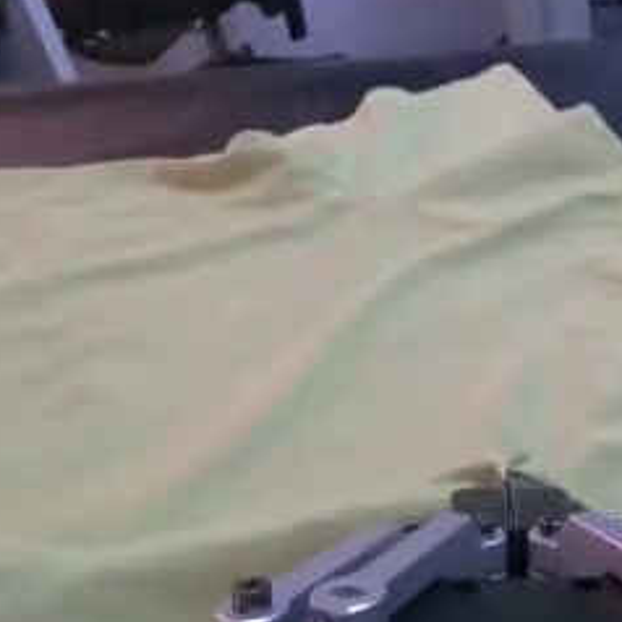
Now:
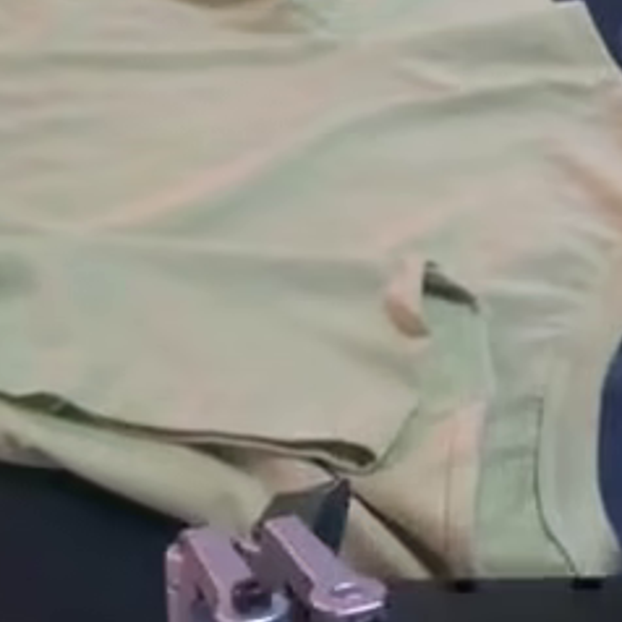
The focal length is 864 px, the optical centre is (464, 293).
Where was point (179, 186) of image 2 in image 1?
[225, 394]
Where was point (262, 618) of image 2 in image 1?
on the gripper
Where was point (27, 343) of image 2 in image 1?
[106, 620]
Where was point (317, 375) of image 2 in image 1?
hidden
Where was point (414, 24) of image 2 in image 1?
[422, 165]
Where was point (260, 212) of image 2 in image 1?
[317, 406]
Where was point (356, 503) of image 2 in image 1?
out of view
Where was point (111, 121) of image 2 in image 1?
[138, 335]
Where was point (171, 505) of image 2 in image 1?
out of view
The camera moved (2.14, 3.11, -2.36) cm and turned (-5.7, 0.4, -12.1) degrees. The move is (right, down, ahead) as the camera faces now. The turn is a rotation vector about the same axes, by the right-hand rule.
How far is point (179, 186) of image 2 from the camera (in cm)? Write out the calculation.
In image 1: (225, 394)
Lens distortion: small
With the camera's turn undone = (225, 394) rotated by (5.7, -0.4, 12.1) degrees = (213, 256)
Disparity in y = 256 − 186 = 70 px
Pixels from centre = 256 − 293 = -37 px
Depth = (focal length × move down − pixels from centre × move ahead) / disparity = (864 × 3.11 − (-37) × (-2.36)) / 70 = (2687.04 − 87.32) / 70 = 2599.72 / 70 = 37.1 cm
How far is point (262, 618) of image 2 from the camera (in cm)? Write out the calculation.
In image 1: it moves with the camera, so can't triangulate
Estimated depth ≈ 15.0 cm
